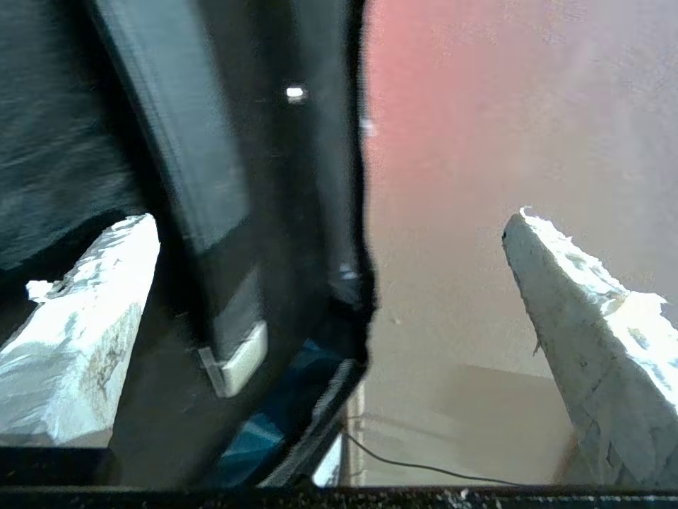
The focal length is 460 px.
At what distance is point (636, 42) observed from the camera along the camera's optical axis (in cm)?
30.9

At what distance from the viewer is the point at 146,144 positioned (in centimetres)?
12.9

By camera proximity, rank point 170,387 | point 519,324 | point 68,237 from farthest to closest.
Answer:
point 519,324
point 170,387
point 68,237

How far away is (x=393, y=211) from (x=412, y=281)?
82 millimetres

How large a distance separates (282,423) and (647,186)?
12.17 inches

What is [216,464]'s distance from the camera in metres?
0.20

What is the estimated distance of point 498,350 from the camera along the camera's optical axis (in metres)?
0.48

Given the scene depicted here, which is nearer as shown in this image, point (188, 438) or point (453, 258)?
point (188, 438)

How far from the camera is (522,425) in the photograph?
1.701 feet

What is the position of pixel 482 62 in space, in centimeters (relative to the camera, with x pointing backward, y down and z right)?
(-35.7, -14.7, 10.8)

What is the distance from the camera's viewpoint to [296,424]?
0.22 metres

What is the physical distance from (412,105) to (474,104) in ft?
0.17

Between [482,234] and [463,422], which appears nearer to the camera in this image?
[482,234]

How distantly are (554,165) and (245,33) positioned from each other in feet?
0.96

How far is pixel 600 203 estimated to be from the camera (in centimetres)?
36.7

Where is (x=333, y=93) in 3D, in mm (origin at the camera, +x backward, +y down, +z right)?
(-201, -71, -3)

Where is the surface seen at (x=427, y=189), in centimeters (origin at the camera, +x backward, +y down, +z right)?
(-43.2, -6.1, 8.1)

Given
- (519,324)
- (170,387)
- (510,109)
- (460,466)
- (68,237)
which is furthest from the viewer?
(460,466)

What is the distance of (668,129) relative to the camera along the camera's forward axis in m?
0.32

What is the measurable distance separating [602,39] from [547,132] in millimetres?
68

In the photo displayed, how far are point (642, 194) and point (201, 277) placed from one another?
1.097ft

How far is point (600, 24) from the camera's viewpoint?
12.32 inches

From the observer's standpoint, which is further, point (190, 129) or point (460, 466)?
point (460, 466)
